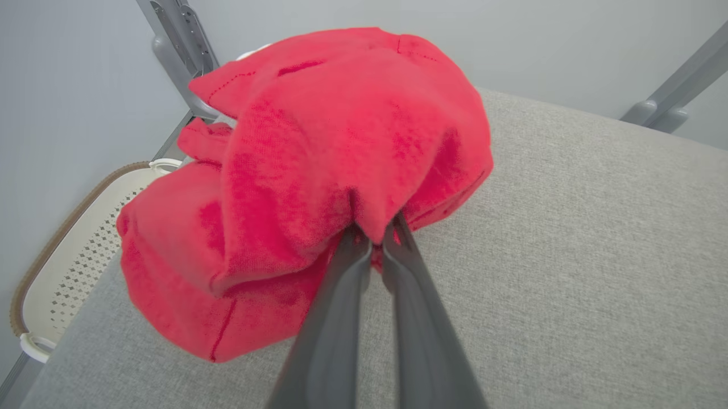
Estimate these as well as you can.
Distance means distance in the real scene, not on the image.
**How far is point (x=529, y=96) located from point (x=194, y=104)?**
0.735 meters

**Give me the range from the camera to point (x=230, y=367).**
0.153 meters

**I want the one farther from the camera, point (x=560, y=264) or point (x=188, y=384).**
point (x=560, y=264)

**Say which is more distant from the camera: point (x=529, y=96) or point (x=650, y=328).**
point (x=529, y=96)

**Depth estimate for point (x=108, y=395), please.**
0.149 meters

